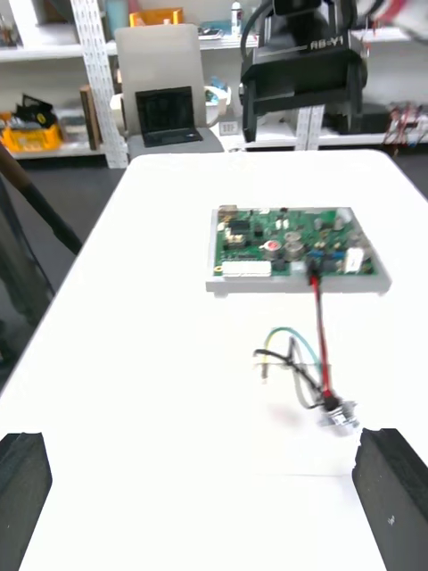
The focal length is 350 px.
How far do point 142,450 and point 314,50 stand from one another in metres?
0.451

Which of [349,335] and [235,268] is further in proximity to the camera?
[349,335]

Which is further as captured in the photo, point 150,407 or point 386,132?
point 386,132

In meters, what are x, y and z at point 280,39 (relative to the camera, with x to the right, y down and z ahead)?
(0.068, -0.241, 0.340)

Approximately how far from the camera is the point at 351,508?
34.2cm

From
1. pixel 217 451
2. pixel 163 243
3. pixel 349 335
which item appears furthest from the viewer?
pixel 163 243

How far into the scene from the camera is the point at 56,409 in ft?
1.439

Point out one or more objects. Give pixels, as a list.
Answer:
- harness [322,357]

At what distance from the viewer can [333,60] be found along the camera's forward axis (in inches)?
12.93

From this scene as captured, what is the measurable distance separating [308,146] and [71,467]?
8.723 ft

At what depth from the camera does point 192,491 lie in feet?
1.184

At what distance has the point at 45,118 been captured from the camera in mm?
2447

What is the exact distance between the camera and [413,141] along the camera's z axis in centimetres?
255.0

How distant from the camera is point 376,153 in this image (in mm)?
1030

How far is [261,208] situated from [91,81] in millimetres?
2299

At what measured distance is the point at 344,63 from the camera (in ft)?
1.084

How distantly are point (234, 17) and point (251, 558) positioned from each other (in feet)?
9.221

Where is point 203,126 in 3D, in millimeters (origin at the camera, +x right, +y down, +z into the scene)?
(-41, -883, 1947)
